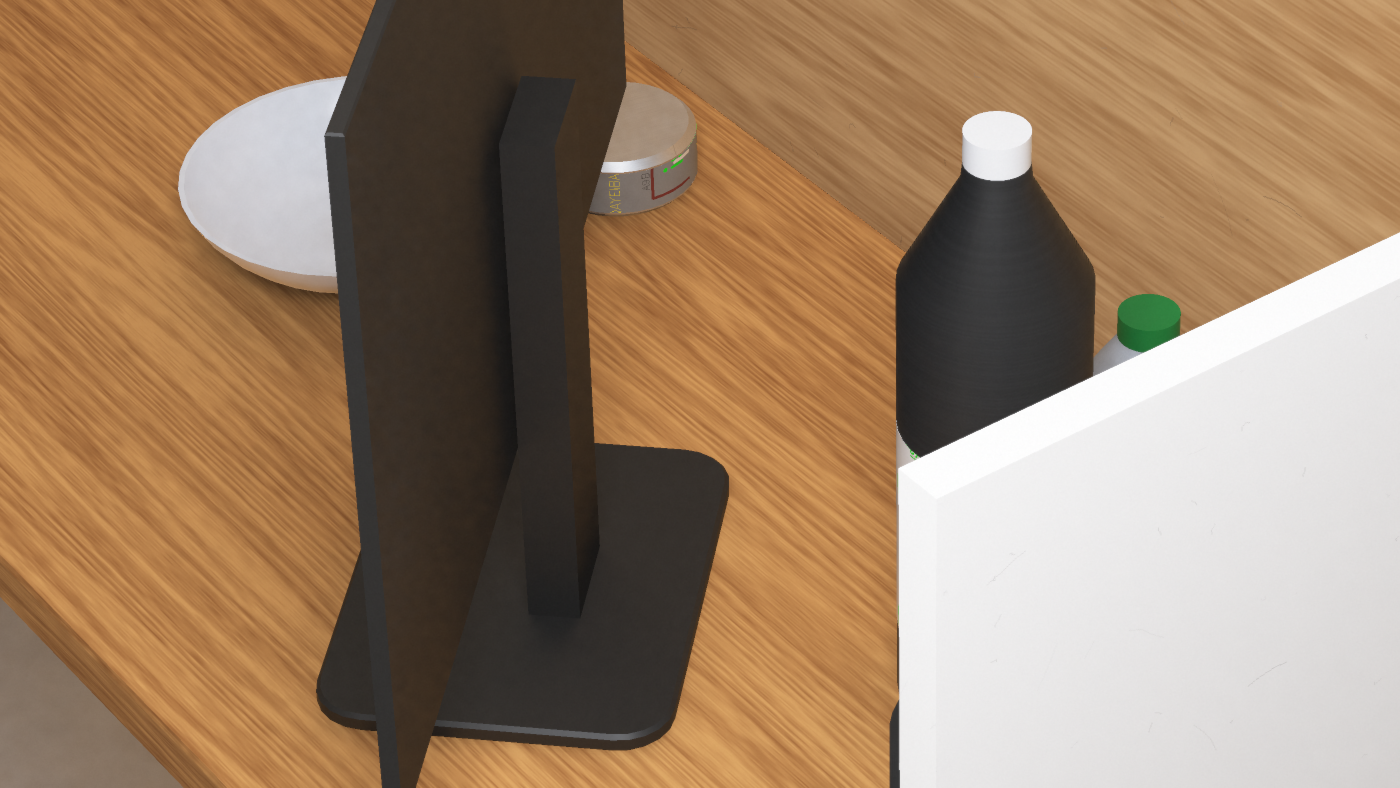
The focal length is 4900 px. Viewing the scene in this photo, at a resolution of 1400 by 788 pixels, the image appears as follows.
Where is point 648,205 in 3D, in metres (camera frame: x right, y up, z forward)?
(-0.027, 0.100, 2.604)

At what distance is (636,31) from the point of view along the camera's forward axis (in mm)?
3220

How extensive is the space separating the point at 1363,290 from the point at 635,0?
1585 millimetres

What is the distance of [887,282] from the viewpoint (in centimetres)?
255.5

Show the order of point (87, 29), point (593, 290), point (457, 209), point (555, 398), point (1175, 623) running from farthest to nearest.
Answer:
point (87, 29) → point (593, 290) → point (555, 398) → point (457, 209) → point (1175, 623)

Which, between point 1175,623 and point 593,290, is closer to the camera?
point 1175,623

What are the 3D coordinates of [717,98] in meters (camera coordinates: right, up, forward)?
(0.011, 0.191, 3.163)

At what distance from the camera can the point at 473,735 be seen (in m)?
2.27

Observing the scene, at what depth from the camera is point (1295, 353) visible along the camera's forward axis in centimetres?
165.1

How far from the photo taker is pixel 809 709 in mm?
2285

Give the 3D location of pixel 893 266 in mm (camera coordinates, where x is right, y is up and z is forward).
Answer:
(101, 67, 2566)

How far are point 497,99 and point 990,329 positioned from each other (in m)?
0.24

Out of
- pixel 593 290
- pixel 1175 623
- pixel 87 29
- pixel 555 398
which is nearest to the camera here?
pixel 1175 623

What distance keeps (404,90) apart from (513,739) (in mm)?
416

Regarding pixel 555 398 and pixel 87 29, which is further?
pixel 87 29

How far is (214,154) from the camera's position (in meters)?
2.61

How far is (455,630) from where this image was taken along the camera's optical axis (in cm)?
215.6

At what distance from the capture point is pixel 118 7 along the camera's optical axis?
109.78 inches

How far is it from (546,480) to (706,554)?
11.8cm

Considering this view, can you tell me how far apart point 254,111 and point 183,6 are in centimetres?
18.0

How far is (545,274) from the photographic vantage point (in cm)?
220.7

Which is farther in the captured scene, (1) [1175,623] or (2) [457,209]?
(2) [457,209]

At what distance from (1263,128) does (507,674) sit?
609 mm
